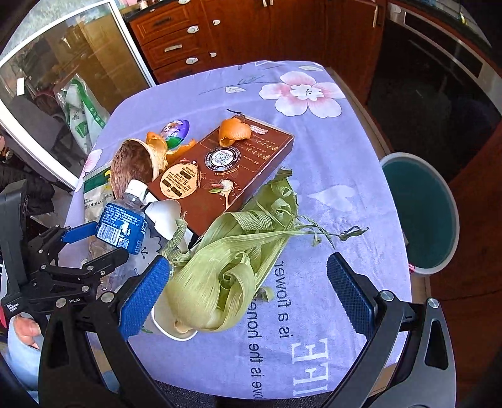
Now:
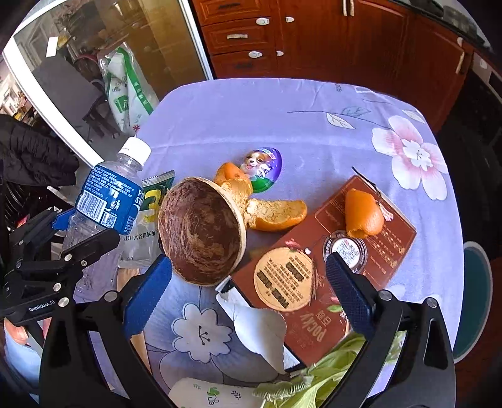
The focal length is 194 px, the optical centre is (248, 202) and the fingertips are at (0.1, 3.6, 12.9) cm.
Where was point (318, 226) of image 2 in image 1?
[202, 148]
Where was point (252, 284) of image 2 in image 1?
[159, 187]
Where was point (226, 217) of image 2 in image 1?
[149, 161]
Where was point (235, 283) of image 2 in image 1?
[149, 189]
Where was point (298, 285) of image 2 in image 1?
[188, 181]
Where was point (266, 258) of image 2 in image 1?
[167, 172]
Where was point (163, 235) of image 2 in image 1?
[115, 188]
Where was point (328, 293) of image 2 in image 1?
[208, 182]
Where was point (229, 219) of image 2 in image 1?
[150, 161]
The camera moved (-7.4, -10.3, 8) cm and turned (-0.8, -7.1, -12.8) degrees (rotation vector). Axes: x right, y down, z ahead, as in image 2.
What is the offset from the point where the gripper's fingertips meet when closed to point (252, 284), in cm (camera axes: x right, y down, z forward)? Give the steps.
In image 1: (159, 187)
Lens distortion: too large to triangulate
Depth ~ 13.9 cm
Right of the camera ~ 0.3 cm
Down from the camera ~ 6.3 cm
Offset = (right, down, depth) - fingertips = (0.3, 6.3, 13.9) - (0.1, 3.6, 12.9) = (0.2, 2.7, 1.0) cm
Would the fingertips close on that exact spot? no
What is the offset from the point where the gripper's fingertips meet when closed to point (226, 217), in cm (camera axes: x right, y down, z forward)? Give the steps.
In image 1: (149, 161)
Lens distortion: too large to triangulate
Depth ~ 18.3 cm
Right of the camera = (x - centre x) * depth / focal length = (226 - 248) * 18.3 / 194 = -2.1 cm
Down from the camera = (y - centre y) * depth / focal length = (217 - 202) * 18.3 / 194 = 1.4 cm
Offset = (right, down, depth) - fingertips = (-2.1, 1.4, 18.3) - (0.1, 3.6, 12.9) = (-2.2, -2.2, 5.4) cm
Would the fingertips close on that exact spot? no
